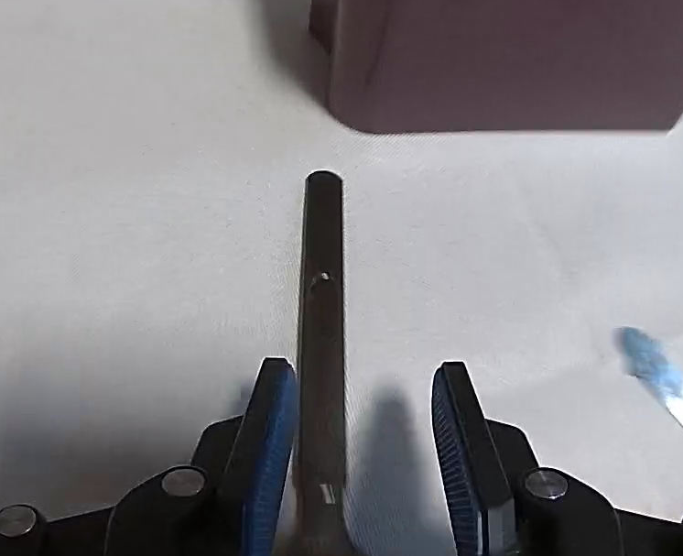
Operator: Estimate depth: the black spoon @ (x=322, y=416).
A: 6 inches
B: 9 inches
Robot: A: 6 inches
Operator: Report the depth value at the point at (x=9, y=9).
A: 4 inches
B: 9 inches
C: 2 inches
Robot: B: 9 inches
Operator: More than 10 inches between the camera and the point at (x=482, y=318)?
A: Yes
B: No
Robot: B: No
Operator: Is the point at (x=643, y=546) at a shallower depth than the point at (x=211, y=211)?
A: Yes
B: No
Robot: A: Yes
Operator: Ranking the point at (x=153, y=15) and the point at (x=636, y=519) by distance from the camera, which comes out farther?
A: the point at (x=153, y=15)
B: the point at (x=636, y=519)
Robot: A: the point at (x=153, y=15)
